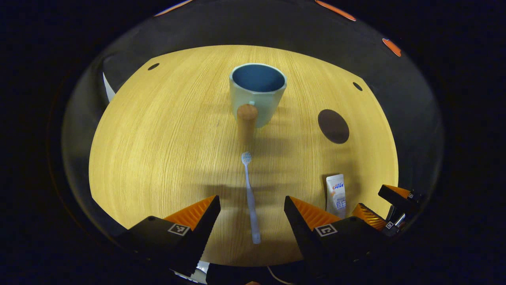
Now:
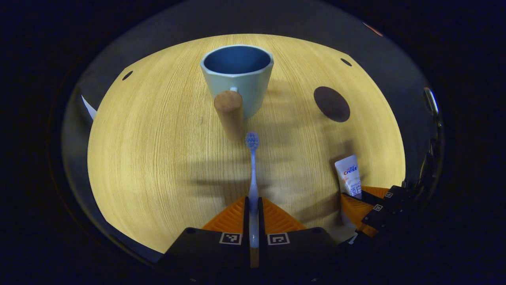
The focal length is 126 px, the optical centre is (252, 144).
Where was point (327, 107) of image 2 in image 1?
[328, 129]
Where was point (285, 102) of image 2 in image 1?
[292, 119]
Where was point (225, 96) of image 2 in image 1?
[246, 108]
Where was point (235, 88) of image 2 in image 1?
[252, 102]
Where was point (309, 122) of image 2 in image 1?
[309, 139]
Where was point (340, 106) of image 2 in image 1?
[340, 129]
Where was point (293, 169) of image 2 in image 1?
[287, 177]
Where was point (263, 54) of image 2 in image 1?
[280, 75]
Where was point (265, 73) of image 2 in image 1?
[278, 93]
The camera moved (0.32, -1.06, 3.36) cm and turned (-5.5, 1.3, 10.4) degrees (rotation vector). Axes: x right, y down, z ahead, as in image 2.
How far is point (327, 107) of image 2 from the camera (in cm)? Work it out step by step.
In image 1: (328, 129)
Lens distortion: too large to triangulate
Estimated depth ≈ 21.6 cm
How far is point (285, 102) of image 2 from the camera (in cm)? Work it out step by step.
In image 1: (292, 119)
Lens distortion: too large to triangulate
Estimated depth ≈ 20.9 cm
